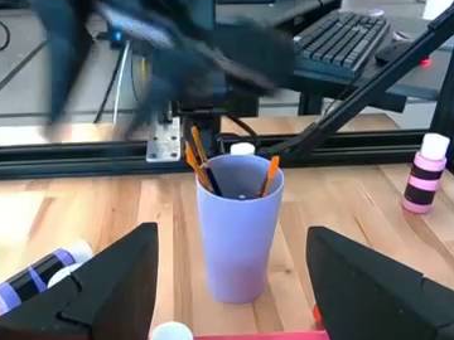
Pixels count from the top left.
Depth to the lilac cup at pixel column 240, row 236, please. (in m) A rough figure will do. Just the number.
0.35
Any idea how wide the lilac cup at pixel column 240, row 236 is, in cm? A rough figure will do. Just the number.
6
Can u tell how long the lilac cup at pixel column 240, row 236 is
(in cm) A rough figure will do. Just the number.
15
